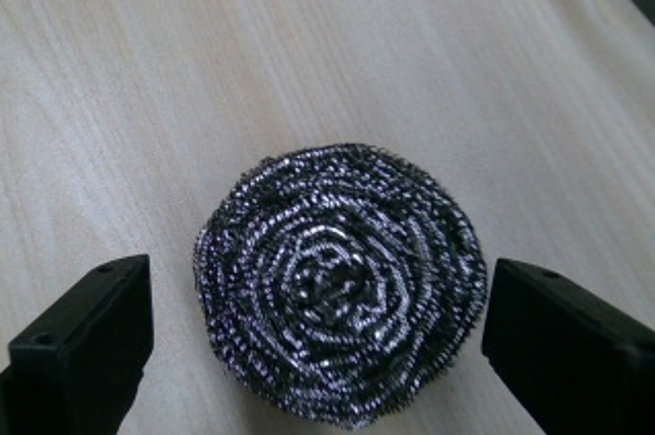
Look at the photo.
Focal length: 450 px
How broad is the round steel-wool scouring ball?
(A) 3.9 inches
(B) 0.7 inches
(C) 2.2 inches
(D) 1.2 inches

C

